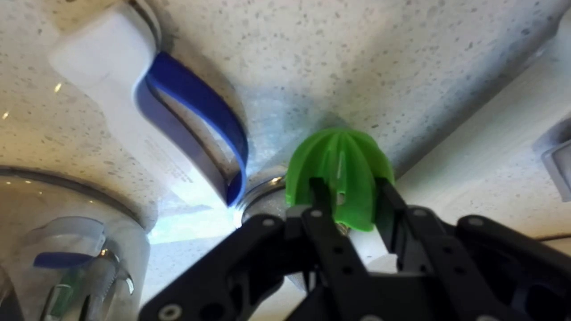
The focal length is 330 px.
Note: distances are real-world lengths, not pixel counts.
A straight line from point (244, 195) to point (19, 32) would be 0.144 m long.
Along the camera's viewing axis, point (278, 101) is 0.177 m out.
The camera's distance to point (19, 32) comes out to 0.140 m.
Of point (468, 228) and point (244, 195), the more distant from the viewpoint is point (244, 195).
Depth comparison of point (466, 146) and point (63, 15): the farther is point (466, 146).
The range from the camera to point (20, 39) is 0.143 m.
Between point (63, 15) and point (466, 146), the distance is 0.197 m.
